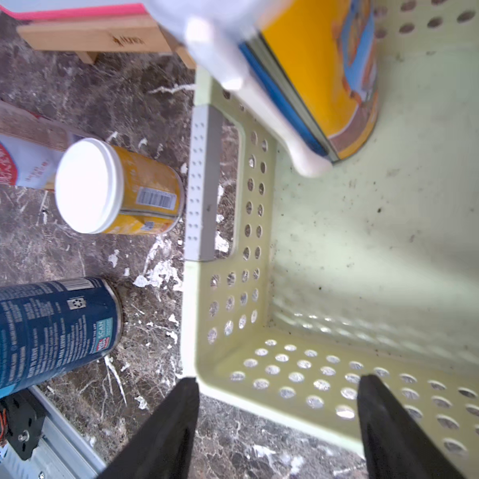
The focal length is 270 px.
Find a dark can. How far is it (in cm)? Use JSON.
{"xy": [7, 336], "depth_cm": 19.9}
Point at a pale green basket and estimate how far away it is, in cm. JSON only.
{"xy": [411, 268], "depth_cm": 17.8}
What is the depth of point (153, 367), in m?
0.27
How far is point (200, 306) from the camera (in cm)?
14.7
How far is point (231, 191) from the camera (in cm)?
23.5
